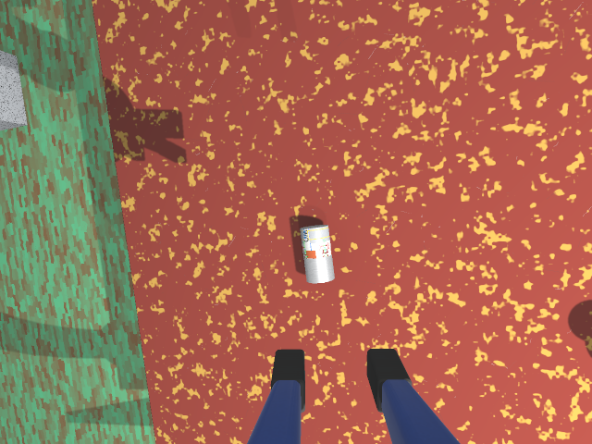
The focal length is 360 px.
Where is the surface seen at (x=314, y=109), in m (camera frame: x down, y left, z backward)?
(-0.104, -0.018, -0.338)

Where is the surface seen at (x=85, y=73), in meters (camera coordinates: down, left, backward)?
(-0.533, 0.755, -1.309)

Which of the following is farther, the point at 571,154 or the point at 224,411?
the point at 224,411

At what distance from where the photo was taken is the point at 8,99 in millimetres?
1322

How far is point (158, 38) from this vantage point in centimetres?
36.8

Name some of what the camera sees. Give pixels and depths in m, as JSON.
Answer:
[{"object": "battery", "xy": [317, 253], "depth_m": 0.323}]

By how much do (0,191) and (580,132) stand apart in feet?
5.952

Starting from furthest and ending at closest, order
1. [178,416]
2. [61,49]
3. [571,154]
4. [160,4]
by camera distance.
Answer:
[61,49] → [178,416] → [160,4] → [571,154]

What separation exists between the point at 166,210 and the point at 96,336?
1.276 metres

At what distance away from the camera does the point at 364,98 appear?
327 millimetres

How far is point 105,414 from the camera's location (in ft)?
4.662

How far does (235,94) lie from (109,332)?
4.366 feet

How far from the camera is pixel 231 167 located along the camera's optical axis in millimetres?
362

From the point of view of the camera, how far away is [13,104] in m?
1.337

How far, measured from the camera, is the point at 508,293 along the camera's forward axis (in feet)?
1.029

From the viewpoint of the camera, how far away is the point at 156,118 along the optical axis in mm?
377

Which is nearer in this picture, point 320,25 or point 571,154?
point 571,154

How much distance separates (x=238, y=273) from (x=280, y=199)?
88 mm
